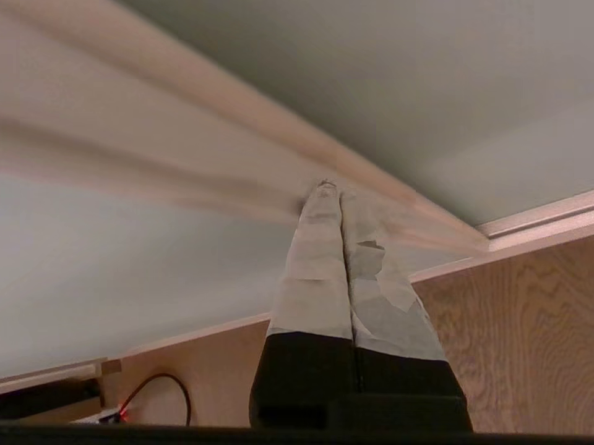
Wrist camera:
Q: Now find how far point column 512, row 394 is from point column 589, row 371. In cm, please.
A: My estimate is 11.9 centimeters.
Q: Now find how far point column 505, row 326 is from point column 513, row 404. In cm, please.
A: My estimate is 12.8 centimeters.
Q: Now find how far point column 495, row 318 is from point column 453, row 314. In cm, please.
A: My estimate is 7.0 centimeters.
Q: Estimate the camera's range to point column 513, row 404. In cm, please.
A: The depth is 65.4 centimeters.
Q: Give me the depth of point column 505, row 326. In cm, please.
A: Looks like 67.6 centimeters.
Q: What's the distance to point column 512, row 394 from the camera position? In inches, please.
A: 25.9 inches, roughly.
